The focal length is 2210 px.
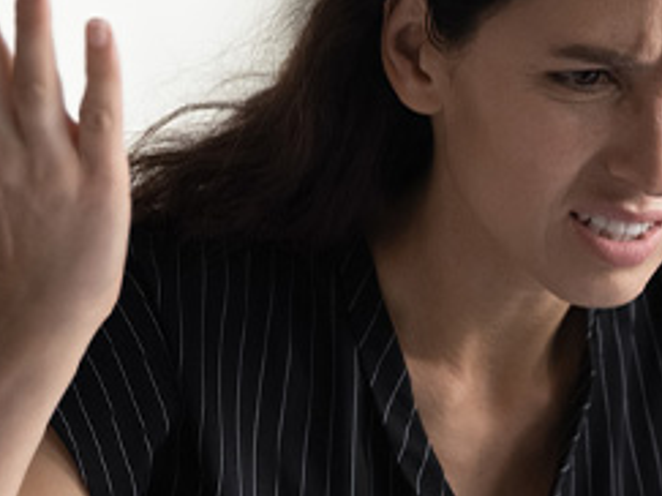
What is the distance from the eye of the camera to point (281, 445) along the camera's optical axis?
1.31 metres

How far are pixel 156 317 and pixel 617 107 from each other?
0.96ft

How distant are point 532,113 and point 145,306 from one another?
0.82ft

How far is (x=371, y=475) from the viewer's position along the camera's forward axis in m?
1.32

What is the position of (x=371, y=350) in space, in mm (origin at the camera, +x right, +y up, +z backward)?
(25, -62, -1343)

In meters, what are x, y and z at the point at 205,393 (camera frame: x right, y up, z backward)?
(-0.07, -0.08, -1.29)

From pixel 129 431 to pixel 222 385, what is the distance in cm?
8

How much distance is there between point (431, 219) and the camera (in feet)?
4.61

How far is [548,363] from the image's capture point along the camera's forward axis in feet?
4.70

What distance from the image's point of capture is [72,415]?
4.00 feet

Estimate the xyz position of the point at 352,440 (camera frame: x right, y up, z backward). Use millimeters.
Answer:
(13, -114, -1320)

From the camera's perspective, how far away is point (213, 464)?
128 centimetres

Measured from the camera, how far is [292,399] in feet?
4.35

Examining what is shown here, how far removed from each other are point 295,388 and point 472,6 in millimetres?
250

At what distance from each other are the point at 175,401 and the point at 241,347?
0.06 meters

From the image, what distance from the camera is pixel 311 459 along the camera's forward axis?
132cm

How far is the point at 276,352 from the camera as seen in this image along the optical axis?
133cm
